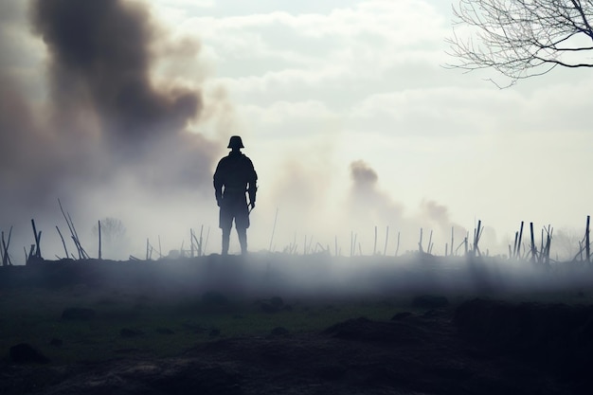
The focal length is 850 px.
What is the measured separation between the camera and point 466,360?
11.8 metres

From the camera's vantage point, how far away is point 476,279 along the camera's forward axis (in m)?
24.9

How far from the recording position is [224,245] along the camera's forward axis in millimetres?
23406

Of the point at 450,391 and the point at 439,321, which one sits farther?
the point at 439,321

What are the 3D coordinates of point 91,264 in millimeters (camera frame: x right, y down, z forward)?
(-5917, 1940, 24422)

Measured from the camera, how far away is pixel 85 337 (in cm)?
1490

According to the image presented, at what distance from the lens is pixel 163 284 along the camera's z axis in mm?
22109

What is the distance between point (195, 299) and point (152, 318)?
2256 mm

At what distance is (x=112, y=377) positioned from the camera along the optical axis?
34.1 feet

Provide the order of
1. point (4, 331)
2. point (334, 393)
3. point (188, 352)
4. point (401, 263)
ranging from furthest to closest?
point (401, 263)
point (4, 331)
point (188, 352)
point (334, 393)

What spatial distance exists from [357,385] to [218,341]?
8.84 feet

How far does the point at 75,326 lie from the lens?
16.4m

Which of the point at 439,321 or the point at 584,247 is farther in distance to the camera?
the point at 584,247

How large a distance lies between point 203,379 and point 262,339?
2.03 m

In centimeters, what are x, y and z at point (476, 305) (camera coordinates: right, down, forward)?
(287, 173, 1355)

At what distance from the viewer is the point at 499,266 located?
2895 centimetres

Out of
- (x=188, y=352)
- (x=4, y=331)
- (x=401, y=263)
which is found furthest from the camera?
(x=401, y=263)

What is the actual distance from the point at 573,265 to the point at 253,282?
45.8ft

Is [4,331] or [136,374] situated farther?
[4,331]

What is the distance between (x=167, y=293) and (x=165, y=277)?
203 centimetres

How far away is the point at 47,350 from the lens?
13328mm

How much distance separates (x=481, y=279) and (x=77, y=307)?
1219 centimetres

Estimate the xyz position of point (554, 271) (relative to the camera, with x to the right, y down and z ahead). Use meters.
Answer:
(8.61, 2.46, 28.23)
